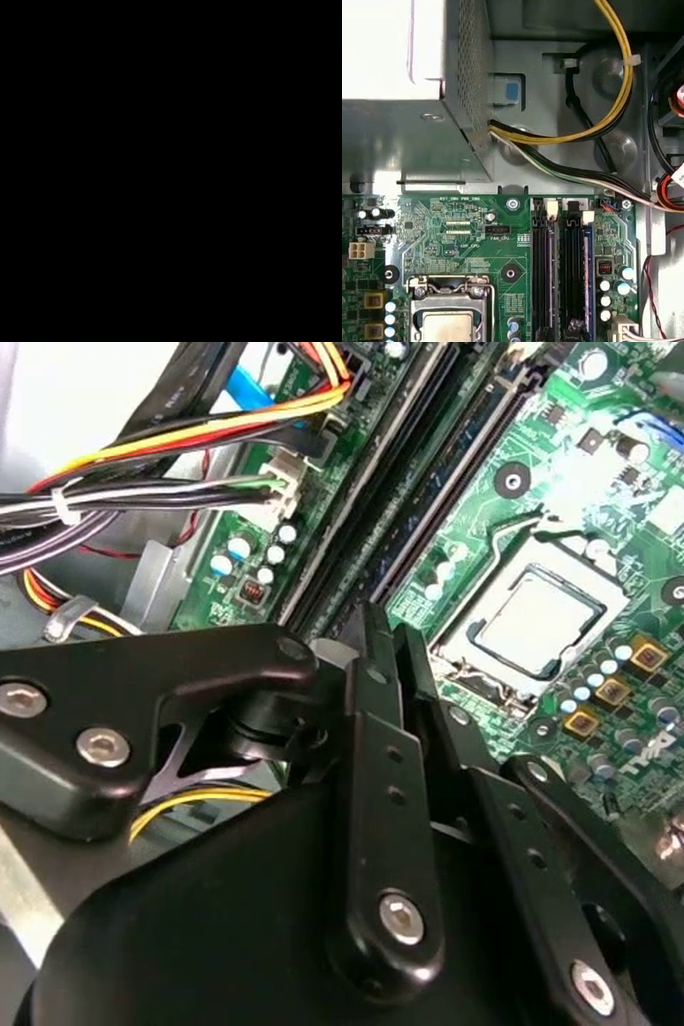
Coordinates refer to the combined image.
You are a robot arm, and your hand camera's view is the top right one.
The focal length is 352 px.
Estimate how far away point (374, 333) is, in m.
0.21
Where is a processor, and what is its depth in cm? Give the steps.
Position in the image: (447, 338)
Edges: (420, 339), (472, 339)
Size in pixels = 472 - 420 = 52 px
True size: about 3.0 cm
Depth = focal length * true size / size in pixels = 352 * 3.0 / 52 = 20.3 cm
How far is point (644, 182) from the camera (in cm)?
23.8
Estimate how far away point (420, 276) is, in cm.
21.2
